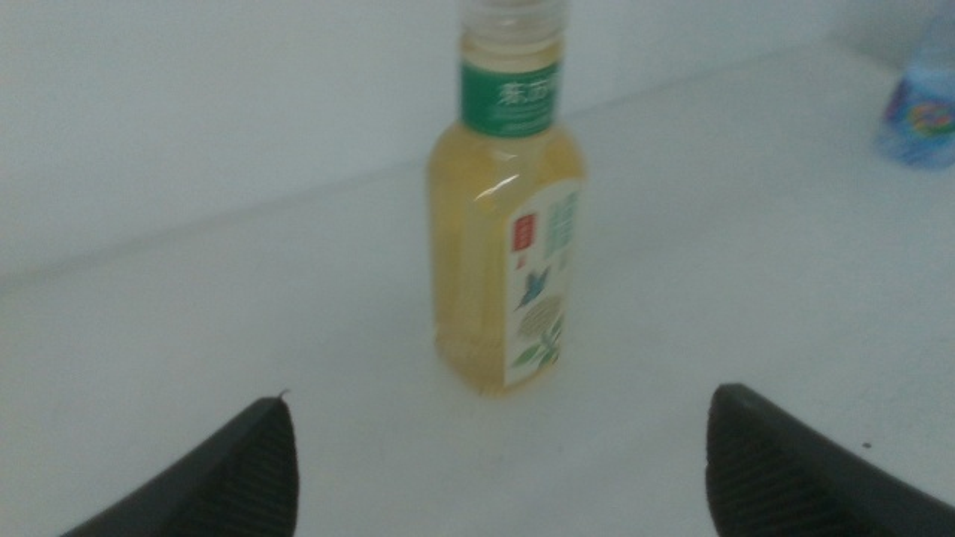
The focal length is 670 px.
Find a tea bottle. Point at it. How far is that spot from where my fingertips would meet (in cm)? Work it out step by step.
Where the fingertips would meet: pixel (499, 444), depth ≈ 11.9 cm
Tea bottle: pixel (508, 237), depth ≈ 28.5 cm
Ahead = object depth - fingertip depth = 28.5 - 11.9 = 16.6 cm
Right of the fingertips ≈ 0.9 cm
Down from the fingertips ≈ -4.4 cm
Total distance = √(ahead² + right² + down²) = √(16.6² + 0.9² + (-4.4)²) = 17.2 cm
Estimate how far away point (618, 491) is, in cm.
32.4
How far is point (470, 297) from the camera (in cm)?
32.0
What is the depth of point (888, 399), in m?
0.36
